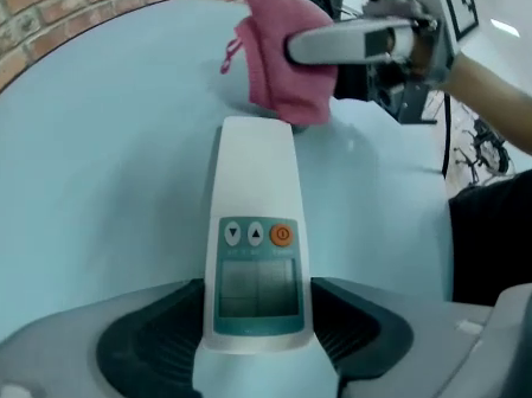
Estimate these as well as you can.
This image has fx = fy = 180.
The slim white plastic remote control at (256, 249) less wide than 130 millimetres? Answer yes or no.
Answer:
yes
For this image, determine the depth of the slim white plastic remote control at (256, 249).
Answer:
The camera is 91 millimetres from the slim white plastic remote control at (256, 249).
